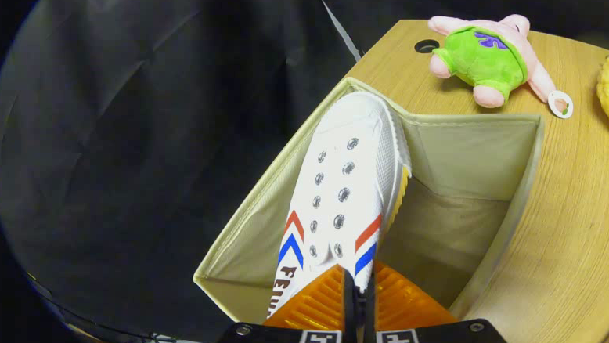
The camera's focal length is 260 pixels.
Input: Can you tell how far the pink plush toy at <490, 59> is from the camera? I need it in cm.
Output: 27.1 cm
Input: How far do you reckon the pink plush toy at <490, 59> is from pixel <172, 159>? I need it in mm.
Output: 833 mm
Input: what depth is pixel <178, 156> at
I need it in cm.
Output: 73.2 cm
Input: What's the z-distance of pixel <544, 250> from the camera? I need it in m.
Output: 0.195 m
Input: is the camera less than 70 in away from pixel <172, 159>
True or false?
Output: true
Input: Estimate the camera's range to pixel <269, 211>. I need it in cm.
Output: 27.4 cm
